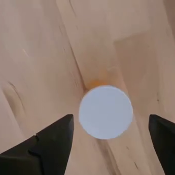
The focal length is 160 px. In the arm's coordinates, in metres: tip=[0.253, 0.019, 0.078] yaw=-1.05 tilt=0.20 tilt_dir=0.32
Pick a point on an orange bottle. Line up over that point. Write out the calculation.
Orange bottle: at (105, 111)
Going straight down, the gripper lands at: (109, 109)
Offset right in the image ≈ -0.002 m
Offset up in the image ≈ -0.002 m
Image right, in the arm's axes = (cos(yaw), sin(yaw)) = (cos(-1.05), sin(-1.05)) = (0.498, -0.867)
Image up, in the arm's axes = (-sin(yaw), cos(yaw)) = (0.867, 0.498)
Move = offset right × image right + offset up × image up = -0.002 × (0.498, -0.867) + (-0.002) × (0.867, 0.498) = (-0.003, 0.001) m
Goal = tip + move = (0.253, 0.019) + (-0.003, 0.001) = (0.250, 0.020) m
Length of the move = √((-0.003)² + 0.001²) = 0.003 m
Lined up already (within 0.02 m)? 0.003 < 0.02, so yes
